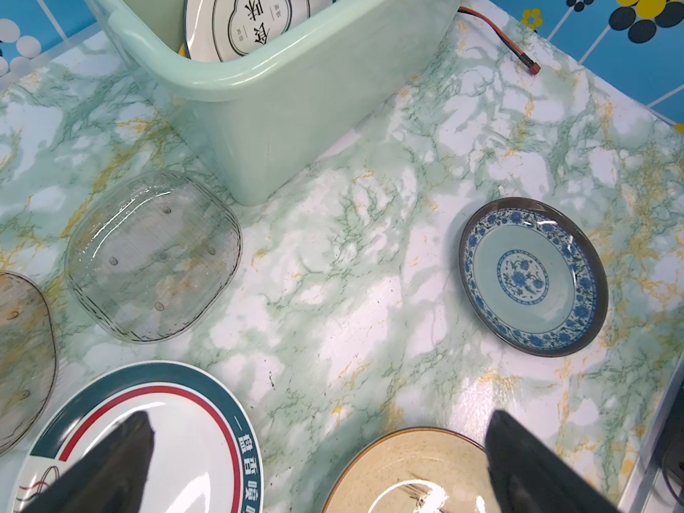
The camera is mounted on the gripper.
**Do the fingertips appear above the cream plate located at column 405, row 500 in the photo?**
Yes.

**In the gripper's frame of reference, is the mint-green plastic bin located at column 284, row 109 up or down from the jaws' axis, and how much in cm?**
Up by 5.4 centimetres.

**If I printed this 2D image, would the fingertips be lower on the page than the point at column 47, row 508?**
No.

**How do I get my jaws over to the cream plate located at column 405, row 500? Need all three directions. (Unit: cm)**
Right by 7.6 centimetres, down by 21.5 centimetres, forward by 9.4 centimetres.

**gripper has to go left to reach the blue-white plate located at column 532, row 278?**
No.

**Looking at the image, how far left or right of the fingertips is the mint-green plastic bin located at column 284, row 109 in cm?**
Left by 2.0 centimetres.

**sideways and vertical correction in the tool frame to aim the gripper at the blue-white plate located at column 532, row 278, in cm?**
Right by 22.8 centimetres, down by 10.8 centimetres.

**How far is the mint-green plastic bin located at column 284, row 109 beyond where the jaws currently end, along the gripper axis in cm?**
19.4 centimetres.

